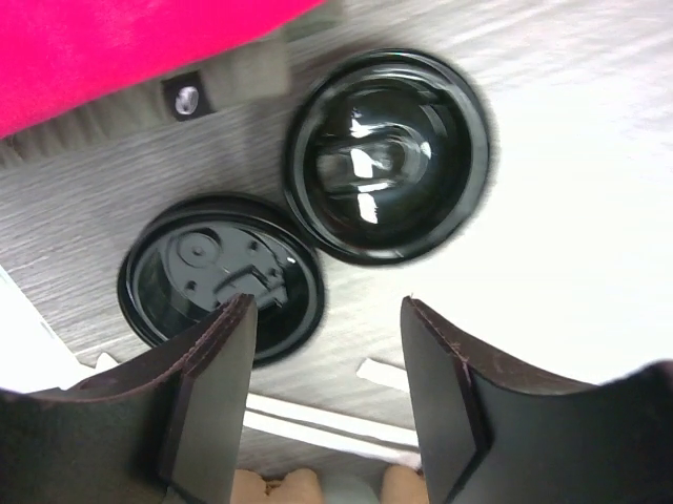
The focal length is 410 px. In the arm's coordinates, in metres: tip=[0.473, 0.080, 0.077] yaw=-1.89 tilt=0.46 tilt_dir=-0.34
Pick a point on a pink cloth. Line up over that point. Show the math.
Pink cloth: pixel (68, 51)
Spot straight below the gripper: (328, 260)
Offset right in the picture ≈ -0.071 m
Offset up in the picture ≈ 0.083 m
Picture right, in the arm's axes = (cos(yaw), sin(yaw)) = (cos(-1.89), sin(-1.89)) = (-0.314, -0.949)
Picture up, in the arm's axes = (-sin(yaw), cos(yaw)) = (0.949, -0.314)
Move = offset right × picture right + offset up × picture up = -0.071 × (-0.314, -0.949) + 0.083 × (0.949, -0.314) = (0.101, 0.041) m
Goal = tip + move = (0.473, 0.080) + (0.101, 0.041) = (0.574, 0.121) m
Length of the move = √(0.101² + 0.041²) = 0.109 m
Lined up before the move (within 0.02 m)? 0.109 ≥ 0.02, so no
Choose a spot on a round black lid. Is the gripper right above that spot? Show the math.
Round black lid: pixel (386, 167)
Spot straight below the gripper: (328, 260)
Offset right in the picture ≈ 0.026 m
Offset up in the picture ≈ 0.040 m
Picture right, in the arm's axes = (cos(yaw), sin(yaw)) = (cos(-1.89), sin(-1.89)) = (-0.314, -0.949)
Picture up, in the arm's axes = (-sin(yaw), cos(yaw)) = (0.949, -0.314)
Move = offset right × picture right + offset up × picture up = 0.026 × (-0.314, -0.949) + 0.040 × (0.949, -0.314) = (0.030, -0.037) m
Goal = tip + move = (0.473, 0.080) + (0.030, -0.037) = (0.503, 0.043) m
Length of the move = √(0.030² + (-0.037)²) = 0.048 m
Lined up (within 0.02 m)? 0.048 ≥ 0.02, so no
